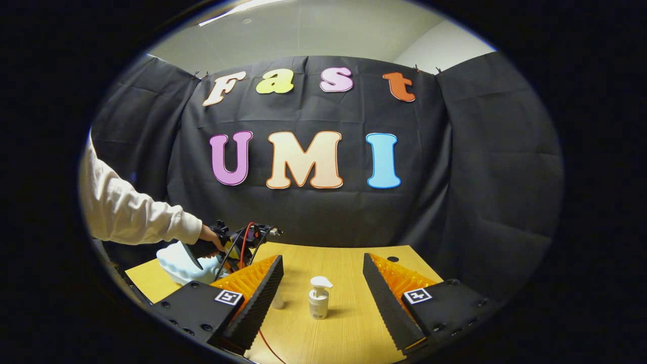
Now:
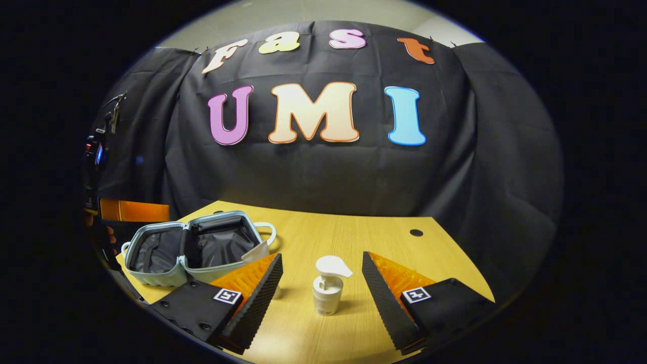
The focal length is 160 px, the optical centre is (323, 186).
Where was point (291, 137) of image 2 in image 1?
[285, 184]
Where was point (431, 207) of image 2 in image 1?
[407, 237]
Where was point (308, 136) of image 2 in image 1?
[300, 183]
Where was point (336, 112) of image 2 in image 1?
[323, 161]
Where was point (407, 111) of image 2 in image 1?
[385, 157]
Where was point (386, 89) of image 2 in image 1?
[367, 136]
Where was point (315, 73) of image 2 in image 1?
[306, 121]
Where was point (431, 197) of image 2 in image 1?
[407, 230]
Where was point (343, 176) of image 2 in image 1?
[330, 216]
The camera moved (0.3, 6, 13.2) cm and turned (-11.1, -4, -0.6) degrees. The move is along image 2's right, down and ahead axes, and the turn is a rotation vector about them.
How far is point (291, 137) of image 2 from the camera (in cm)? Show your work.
In image 1: (285, 184)
Lens distortion: too large to triangulate
Estimated depth ≈ 60.9 cm
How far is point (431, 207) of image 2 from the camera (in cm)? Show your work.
In image 1: (407, 237)
Lens distortion: too large to triangulate
Estimated depth ≈ 62.5 cm
